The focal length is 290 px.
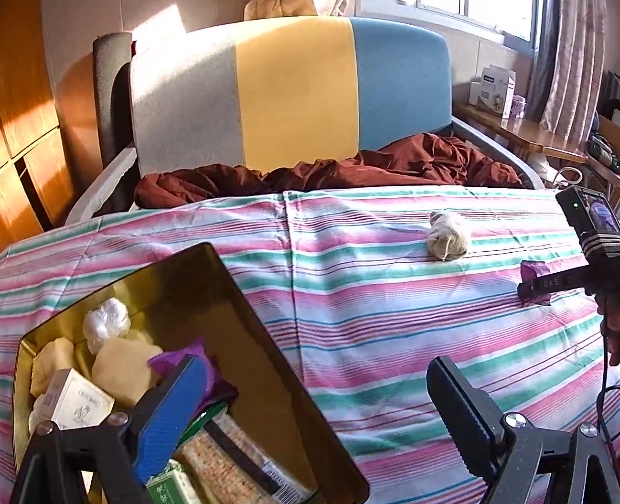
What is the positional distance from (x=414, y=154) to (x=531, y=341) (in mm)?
482

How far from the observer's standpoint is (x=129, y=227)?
0.417 meters

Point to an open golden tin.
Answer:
(298, 399)

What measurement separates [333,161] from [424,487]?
46.2cm

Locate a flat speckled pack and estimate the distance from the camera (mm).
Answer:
(231, 470), 150 mm

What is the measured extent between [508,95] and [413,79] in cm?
53.9

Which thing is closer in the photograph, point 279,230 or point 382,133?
point 279,230

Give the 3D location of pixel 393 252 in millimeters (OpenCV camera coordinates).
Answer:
(103, 0, 355)

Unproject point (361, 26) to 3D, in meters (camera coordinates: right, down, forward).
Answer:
(0.165, -0.756, 0.751)

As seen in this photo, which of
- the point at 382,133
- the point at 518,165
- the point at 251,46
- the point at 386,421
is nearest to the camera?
the point at 386,421

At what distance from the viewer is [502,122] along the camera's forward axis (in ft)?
3.116

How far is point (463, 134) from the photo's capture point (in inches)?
34.74

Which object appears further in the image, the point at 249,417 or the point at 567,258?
the point at 567,258

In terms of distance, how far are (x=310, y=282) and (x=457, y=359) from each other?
0.176 metres

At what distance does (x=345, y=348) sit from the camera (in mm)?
259

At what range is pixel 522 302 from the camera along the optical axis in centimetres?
28.9

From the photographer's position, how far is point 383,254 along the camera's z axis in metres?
0.351

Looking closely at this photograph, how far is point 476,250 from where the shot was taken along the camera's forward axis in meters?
0.363

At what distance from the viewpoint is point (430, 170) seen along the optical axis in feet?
1.847
